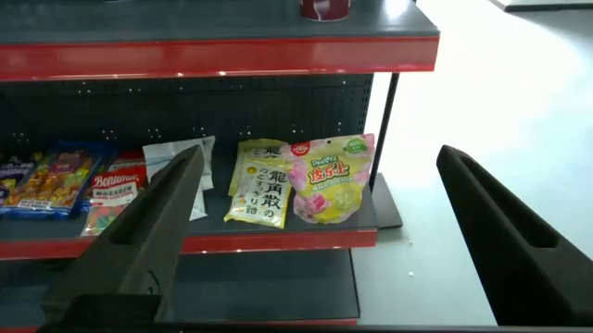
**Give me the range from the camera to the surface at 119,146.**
83 cm

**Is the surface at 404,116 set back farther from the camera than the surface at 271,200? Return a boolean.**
True

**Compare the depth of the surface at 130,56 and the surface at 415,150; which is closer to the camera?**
The surface at 130,56

